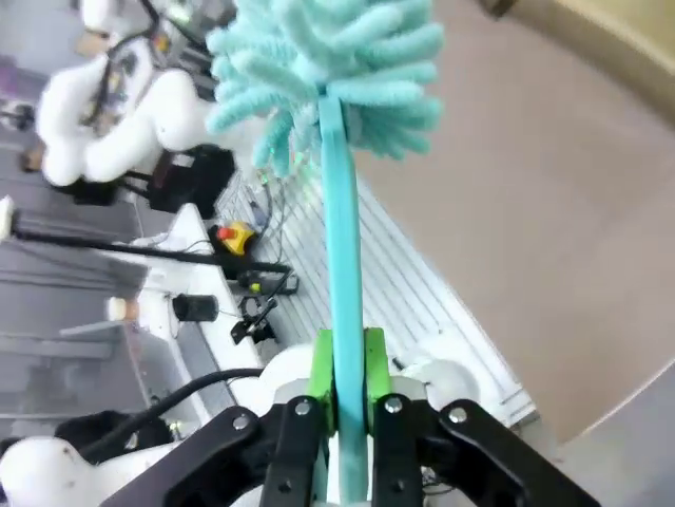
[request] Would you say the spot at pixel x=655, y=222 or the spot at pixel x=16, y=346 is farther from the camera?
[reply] The spot at pixel x=16, y=346.
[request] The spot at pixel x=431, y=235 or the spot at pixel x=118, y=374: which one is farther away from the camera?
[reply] The spot at pixel x=118, y=374.
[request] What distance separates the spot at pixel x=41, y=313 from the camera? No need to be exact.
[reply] 268cm.
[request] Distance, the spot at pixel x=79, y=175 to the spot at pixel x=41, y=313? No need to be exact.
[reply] 281cm.
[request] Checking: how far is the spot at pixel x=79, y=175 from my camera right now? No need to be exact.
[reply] 83cm.
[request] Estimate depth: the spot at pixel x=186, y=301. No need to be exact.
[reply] 102cm.
